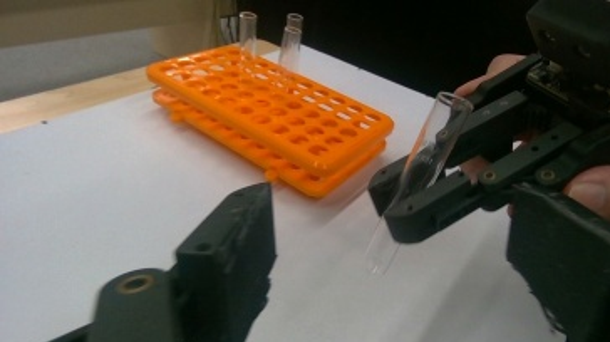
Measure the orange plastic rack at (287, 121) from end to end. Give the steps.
Actual size ≈ 24.9 cm
Opposite edges: (149, 65), (365, 164)
Size in the image = √((365 - 149)² + (164 - 65)²) = 238 px
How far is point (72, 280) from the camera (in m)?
0.239
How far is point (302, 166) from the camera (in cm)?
30.8
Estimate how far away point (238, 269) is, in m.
0.075
